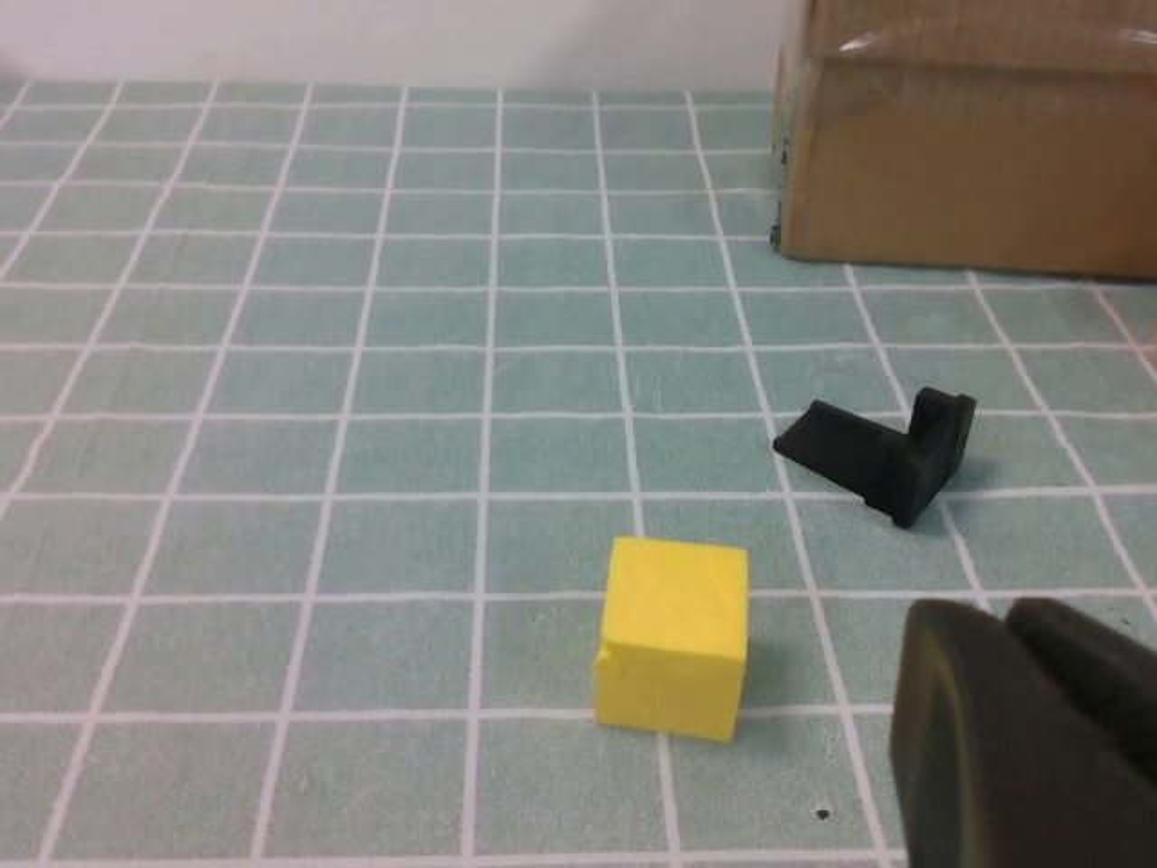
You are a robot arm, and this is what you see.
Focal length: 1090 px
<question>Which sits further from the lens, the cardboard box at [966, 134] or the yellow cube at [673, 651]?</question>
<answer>The cardboard box.</answer>
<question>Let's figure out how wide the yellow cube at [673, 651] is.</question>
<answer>1.3 inches or so.</answer>
